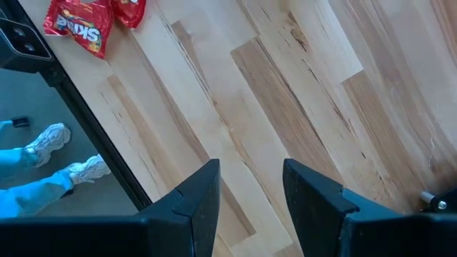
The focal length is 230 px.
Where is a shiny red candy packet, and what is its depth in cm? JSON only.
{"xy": [129, 14], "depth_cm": 26.3}
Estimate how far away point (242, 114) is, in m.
0.288
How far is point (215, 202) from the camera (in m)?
0.087
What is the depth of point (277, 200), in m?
0.301
